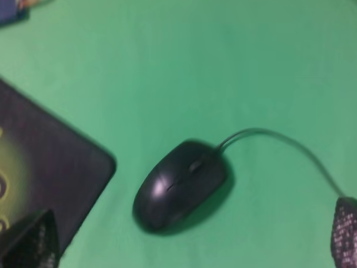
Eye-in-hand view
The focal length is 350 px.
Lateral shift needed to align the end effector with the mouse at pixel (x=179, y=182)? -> 0.2 in left
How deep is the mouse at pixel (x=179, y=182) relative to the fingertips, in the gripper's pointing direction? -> 8.0 in
